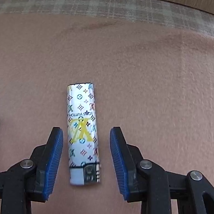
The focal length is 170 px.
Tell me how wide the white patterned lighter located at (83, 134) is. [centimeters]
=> About 2.2 cm.
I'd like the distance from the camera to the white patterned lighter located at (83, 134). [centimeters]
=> About 12.5 cm.
